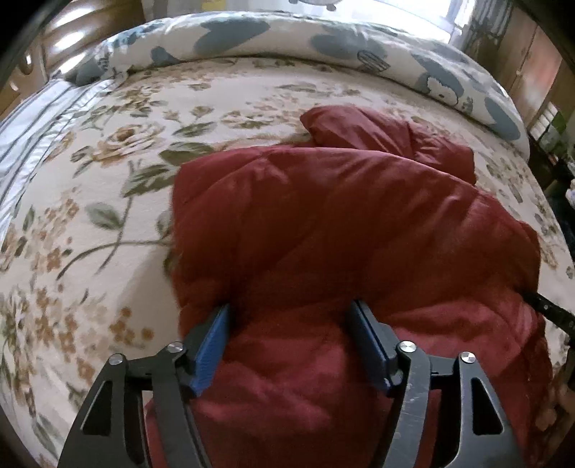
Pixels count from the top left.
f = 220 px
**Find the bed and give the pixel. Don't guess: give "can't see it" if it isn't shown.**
column 107, row 223

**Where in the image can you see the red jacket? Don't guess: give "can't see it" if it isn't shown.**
column 323, row 223

